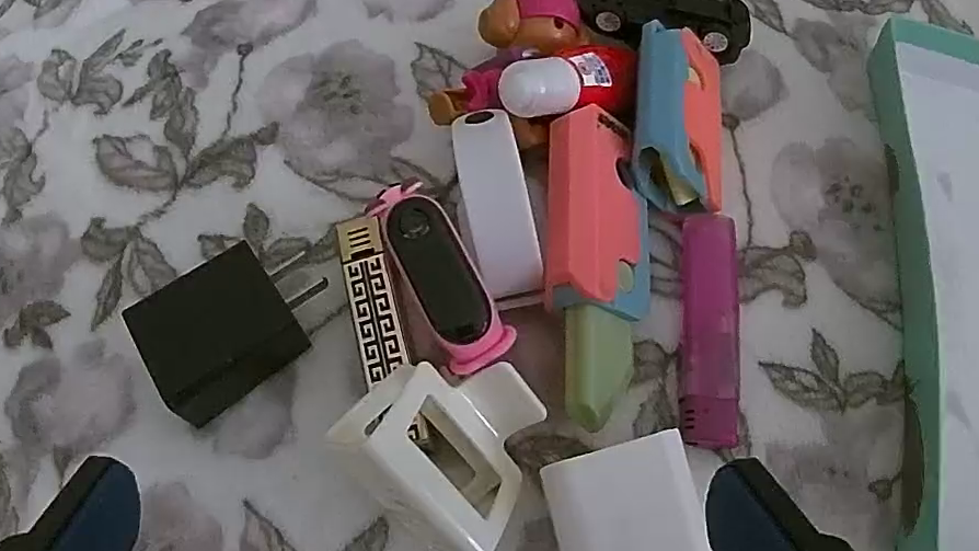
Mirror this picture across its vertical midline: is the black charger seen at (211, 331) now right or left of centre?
Right
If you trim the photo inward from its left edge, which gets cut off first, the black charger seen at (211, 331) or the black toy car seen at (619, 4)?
The black charger
